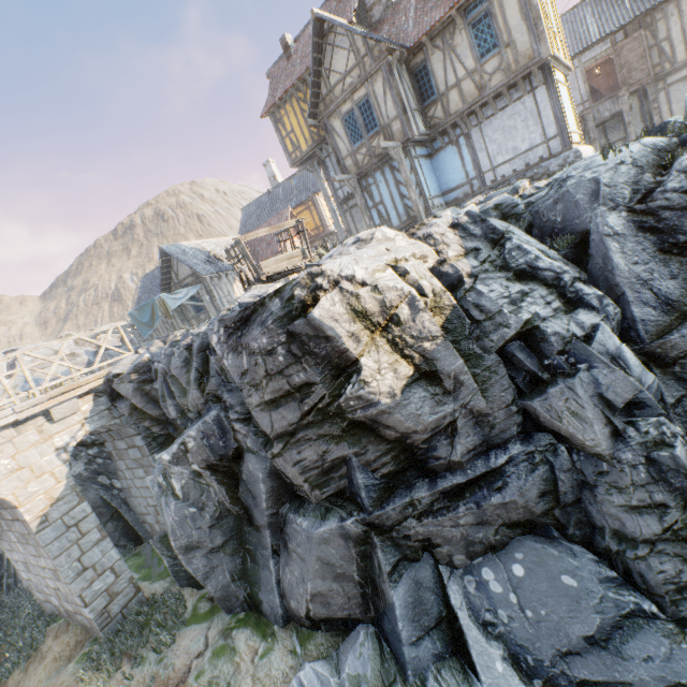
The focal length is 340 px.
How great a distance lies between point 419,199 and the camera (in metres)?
14.7

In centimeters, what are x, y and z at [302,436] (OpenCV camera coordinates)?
(-80, 180, 665)

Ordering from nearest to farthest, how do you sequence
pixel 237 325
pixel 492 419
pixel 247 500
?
pixel 492 419 → pixel 237 325 → pixel 247 500

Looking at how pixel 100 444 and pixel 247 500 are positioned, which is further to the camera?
pixel 100 444

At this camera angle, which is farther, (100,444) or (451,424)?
(100,444)

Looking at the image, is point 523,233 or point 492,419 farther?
point 523,233

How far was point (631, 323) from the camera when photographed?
262 inches

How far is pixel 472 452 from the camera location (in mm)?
6406

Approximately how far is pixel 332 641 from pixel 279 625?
130 cm

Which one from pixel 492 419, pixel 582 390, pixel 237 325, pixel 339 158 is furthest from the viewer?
pixel 339 158

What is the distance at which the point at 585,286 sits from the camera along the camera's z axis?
22.7 feet

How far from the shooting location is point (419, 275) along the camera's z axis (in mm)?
6426

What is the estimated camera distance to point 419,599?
6359 millimetres

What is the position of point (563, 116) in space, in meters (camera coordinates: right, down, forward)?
(7.67, -7.93, 12.00)

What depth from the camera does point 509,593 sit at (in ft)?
20.0

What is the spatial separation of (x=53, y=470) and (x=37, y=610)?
20.4ft

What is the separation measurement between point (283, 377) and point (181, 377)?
10.2ft

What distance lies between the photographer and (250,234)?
7.79 metres

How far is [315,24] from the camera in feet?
45.5

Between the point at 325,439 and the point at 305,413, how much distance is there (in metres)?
0.66

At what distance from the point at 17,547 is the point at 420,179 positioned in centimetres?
1813

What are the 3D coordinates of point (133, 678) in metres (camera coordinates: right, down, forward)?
(-4.54, 7.25, 7.43)

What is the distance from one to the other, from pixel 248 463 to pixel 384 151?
13563 millimetres
